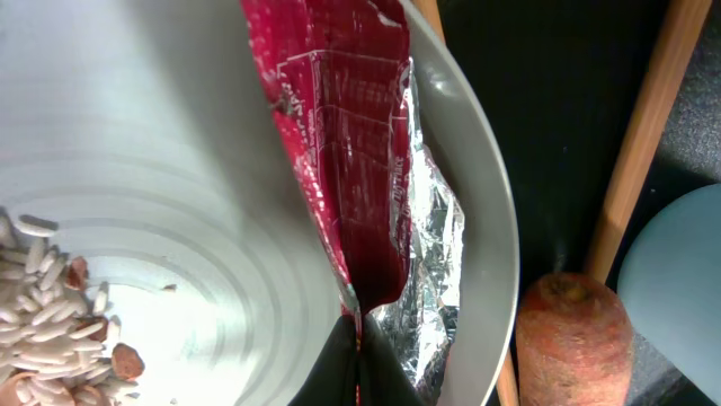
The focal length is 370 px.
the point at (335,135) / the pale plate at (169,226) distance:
42 mm
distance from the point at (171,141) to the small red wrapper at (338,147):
34 mm
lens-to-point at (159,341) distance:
90 mm
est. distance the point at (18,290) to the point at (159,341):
30 mm
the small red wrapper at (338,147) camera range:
74 mm
